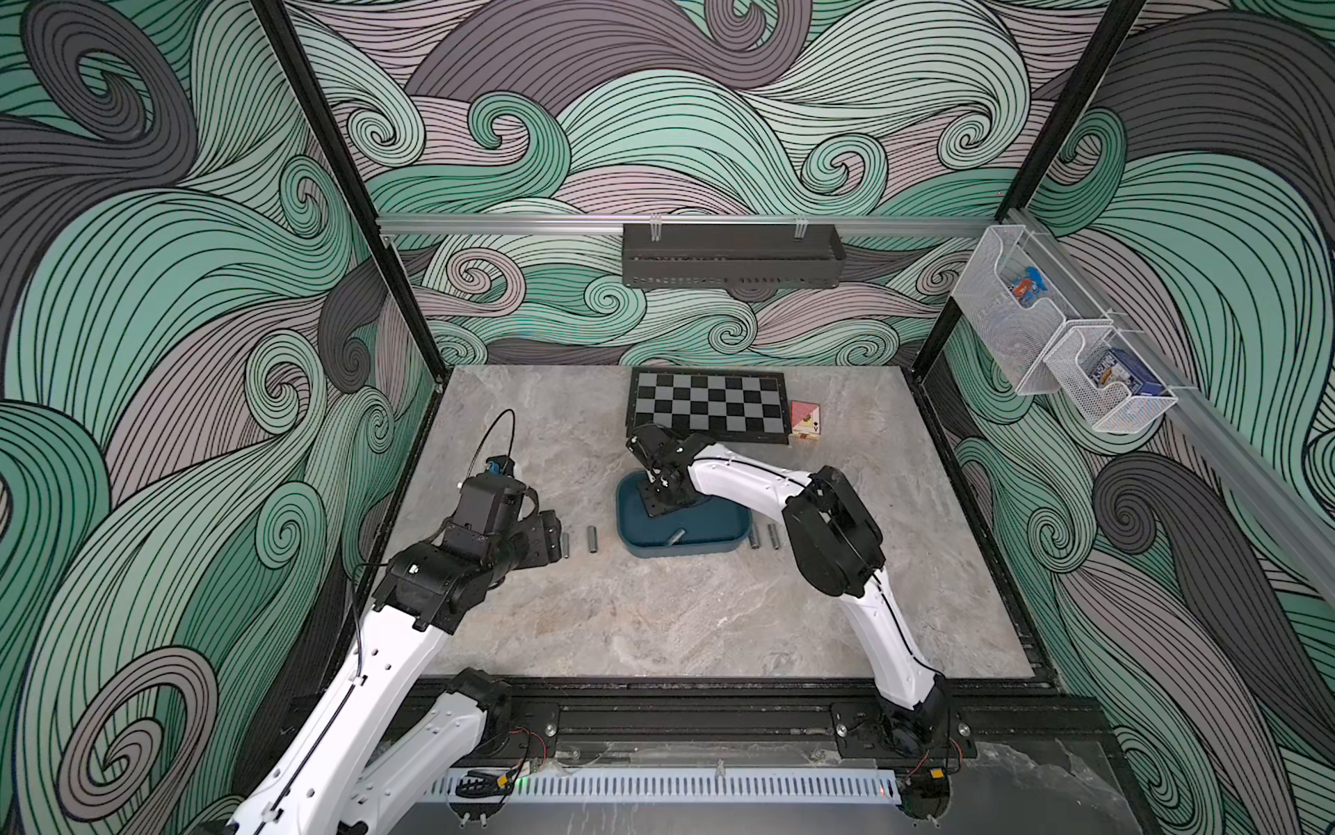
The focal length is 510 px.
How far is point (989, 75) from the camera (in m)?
0.793
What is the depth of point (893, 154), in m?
0.888
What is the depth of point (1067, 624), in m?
0.834
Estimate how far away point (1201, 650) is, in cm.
63.5
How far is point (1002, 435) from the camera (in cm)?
99.1
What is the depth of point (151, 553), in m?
0.561
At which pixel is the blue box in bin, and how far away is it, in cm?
(1130, 371), 65.6 cm
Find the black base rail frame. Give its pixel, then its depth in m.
(1008, 719), 0.770 m
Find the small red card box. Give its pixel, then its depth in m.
(805, 417), 1.119 m
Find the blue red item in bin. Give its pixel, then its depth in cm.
(1031, 283), 84.5 cm
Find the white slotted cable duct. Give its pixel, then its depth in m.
(775, 783), 0.712 m
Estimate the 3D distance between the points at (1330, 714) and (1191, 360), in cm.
39.3
